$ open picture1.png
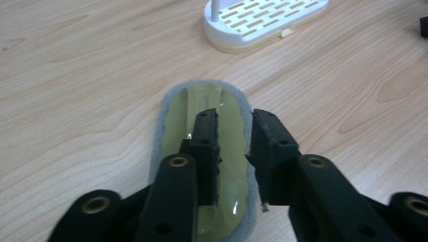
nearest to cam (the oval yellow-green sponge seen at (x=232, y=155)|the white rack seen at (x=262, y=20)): the oval yellow-green sponge
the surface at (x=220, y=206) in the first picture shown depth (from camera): 135 mm
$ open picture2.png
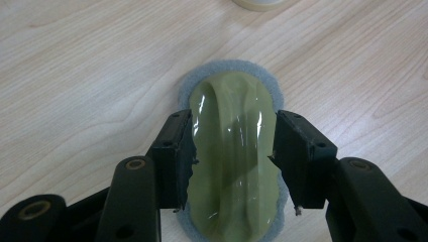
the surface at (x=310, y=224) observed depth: 172 mm
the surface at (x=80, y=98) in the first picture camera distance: 213 mm
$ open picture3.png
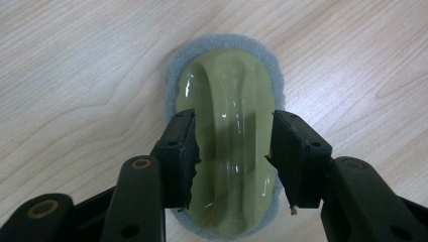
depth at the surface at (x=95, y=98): 158 mm
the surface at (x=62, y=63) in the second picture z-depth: 180 mm
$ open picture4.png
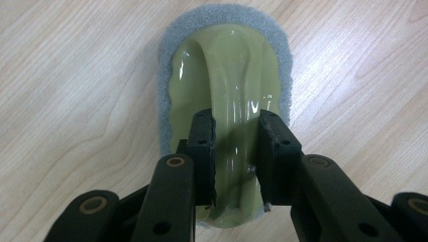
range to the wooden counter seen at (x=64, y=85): 167 mm
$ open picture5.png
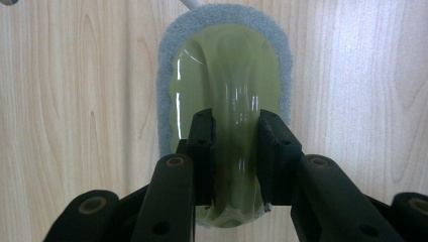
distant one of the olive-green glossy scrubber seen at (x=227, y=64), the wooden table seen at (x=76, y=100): the wooden table
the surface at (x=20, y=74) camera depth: 246 mm
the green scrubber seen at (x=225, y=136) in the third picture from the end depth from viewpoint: 121 mm
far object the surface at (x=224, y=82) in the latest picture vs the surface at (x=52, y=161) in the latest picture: the surface at (x=52, y=161) in the latest picture
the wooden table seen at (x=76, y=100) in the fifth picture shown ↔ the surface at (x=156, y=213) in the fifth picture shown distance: 228 mm
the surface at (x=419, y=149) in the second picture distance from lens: 181 mm
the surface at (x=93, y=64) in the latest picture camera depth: 221 mm
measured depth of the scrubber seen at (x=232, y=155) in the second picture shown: 132 mm
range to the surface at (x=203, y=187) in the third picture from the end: 129 mm
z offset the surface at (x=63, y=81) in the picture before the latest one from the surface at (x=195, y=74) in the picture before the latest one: 55 mm
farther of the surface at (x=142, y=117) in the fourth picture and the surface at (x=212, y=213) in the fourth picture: the surface at (x=142, y=117) in the fourth picture
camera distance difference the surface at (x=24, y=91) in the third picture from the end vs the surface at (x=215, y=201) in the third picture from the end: 28 mm
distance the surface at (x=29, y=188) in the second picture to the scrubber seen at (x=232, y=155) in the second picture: 162 mm
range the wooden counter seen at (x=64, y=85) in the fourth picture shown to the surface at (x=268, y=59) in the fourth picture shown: 153 mm
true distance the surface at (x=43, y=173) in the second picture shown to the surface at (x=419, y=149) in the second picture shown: 305 mm
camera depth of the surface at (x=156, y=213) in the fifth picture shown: 53 mm
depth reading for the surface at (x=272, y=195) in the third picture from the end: 145 mm
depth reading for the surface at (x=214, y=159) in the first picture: 78 mm
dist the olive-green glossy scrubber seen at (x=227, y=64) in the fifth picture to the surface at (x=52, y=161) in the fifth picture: 258 mm
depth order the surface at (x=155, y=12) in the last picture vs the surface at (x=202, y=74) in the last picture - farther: the surface at (x=155, y=12) in the last picture
